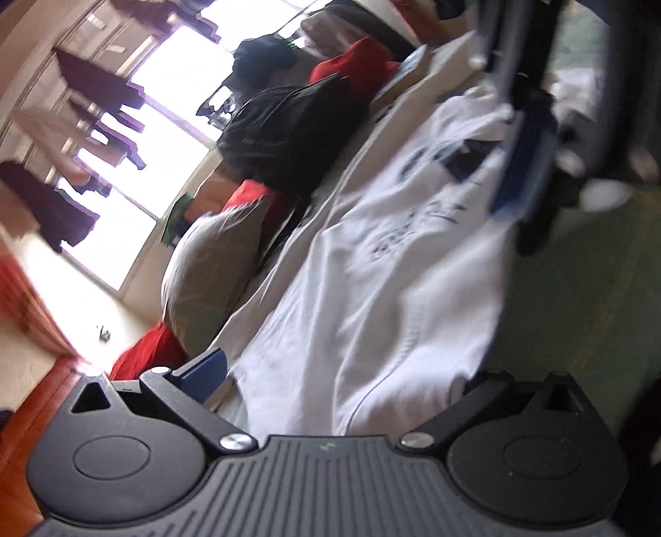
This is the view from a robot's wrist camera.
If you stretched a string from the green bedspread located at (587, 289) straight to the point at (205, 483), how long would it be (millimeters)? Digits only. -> 154
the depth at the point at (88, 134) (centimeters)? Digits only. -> 138.3
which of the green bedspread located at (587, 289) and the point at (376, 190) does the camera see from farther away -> point at (376, 190)
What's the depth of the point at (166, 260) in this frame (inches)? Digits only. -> 92.1
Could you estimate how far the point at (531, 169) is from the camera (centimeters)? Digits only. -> 10.8
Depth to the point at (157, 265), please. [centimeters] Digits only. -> 233.4
